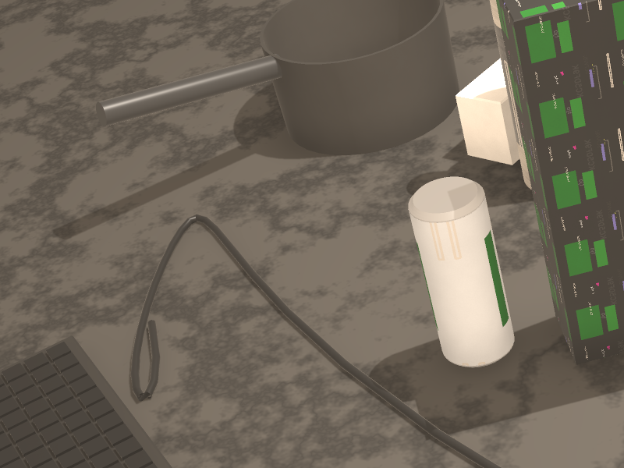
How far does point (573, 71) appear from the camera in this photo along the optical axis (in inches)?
40.10

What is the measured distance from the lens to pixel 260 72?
143.1 cm

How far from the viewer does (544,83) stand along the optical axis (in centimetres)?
102.1

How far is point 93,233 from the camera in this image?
144.7 cm

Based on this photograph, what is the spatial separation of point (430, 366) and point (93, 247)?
1.255 ft

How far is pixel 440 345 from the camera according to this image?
1195 mm

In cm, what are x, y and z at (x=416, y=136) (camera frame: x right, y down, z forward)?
(9.4, -8.7, 145.3)

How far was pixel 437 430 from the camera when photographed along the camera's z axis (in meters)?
1.106

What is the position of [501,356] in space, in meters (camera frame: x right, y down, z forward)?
(0.135, 0.087, 1.159)

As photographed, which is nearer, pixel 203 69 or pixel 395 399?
pixel 395 399

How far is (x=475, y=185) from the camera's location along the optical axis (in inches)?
43.78

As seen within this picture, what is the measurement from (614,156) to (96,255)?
0.531 meters

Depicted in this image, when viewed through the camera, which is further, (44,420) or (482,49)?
(482,49)

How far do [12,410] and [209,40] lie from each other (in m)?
0.619

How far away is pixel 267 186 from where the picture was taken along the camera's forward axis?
56.87 inches

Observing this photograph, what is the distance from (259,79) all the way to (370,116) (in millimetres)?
103

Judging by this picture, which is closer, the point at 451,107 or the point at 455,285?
the point at 455,285

